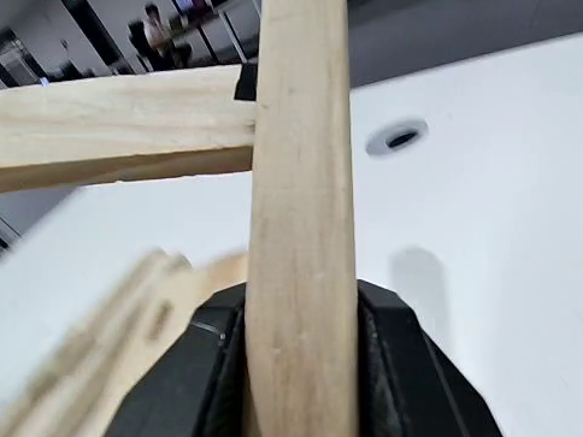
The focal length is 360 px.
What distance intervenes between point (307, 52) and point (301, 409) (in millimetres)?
84

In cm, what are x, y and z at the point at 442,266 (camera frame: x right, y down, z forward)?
(8.8, 2.8, 20.6)

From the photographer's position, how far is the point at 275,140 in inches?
3.48

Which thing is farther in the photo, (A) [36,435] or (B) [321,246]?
(A) [36,435]

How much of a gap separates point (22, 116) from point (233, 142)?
0.212 ft

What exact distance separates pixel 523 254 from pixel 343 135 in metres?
0.154

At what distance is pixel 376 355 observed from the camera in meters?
0.061

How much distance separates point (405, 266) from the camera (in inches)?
8.62

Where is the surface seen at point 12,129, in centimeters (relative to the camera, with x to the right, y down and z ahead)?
(-8.1, -2.5, 11.4)

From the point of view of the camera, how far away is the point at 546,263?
7.02 inches

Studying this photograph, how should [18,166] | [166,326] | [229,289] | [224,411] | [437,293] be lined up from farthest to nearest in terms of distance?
[166,326] → [437,293] → [18,166] → [229,289] → [224,411]

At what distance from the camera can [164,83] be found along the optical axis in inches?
4.66

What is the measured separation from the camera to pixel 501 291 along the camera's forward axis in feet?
0.580

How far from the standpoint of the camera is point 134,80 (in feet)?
0.393

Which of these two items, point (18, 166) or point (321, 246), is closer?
point (321, 246)

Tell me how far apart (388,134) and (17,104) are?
0.320 m

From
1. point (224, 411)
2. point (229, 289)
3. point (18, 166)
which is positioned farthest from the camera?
point (18, 166)

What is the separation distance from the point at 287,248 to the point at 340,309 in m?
0.017

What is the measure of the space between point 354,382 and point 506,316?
0.449ft

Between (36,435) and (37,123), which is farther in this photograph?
(36,435)

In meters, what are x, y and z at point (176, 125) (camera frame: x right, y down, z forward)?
(-0.032, -0.026, 0.109)

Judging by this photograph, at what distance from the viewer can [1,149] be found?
0.362 feet

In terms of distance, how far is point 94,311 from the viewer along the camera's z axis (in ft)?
1.061
